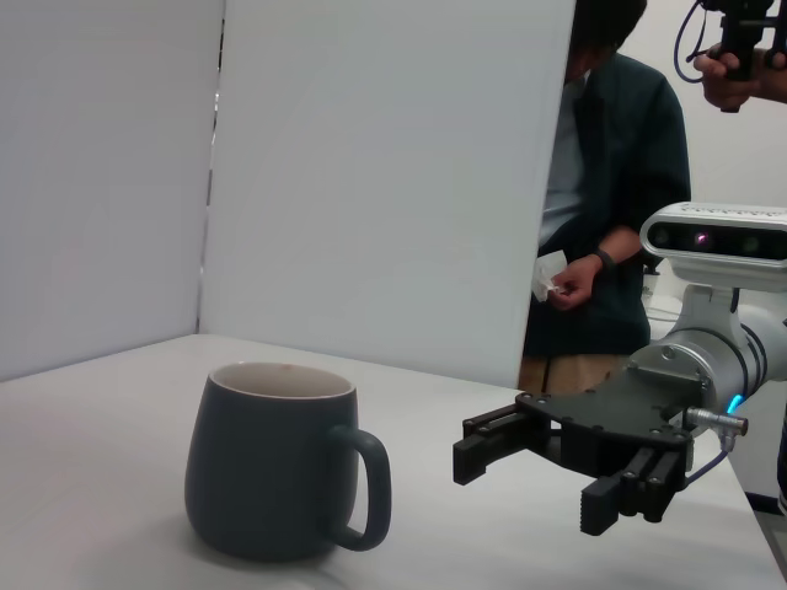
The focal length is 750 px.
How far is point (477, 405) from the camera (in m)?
0.736
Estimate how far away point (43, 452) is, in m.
0.498
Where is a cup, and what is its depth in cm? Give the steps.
Pixel: (277, 441)
Edge pixels: (188, 462), (387, 462)
Apparent span = 387 - 188 = 199 px
Actual span ≈ 10.4 cm
Distance = focal length * actual span / apparent span = 750 * 10.4 / 199 = 39.2 cm
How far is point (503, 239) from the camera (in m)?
0.788
